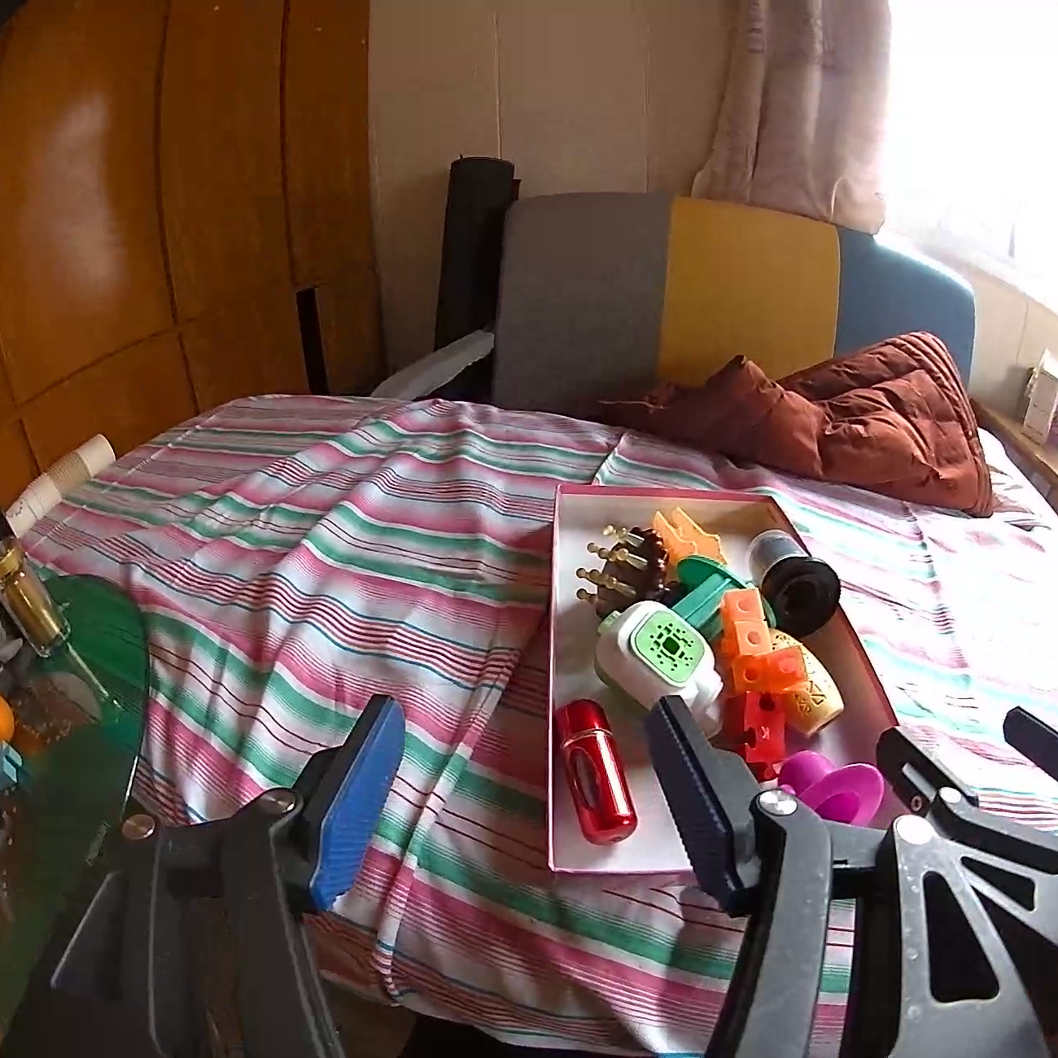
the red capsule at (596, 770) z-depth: 0.206 m.
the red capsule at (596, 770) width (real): 0.024 m.
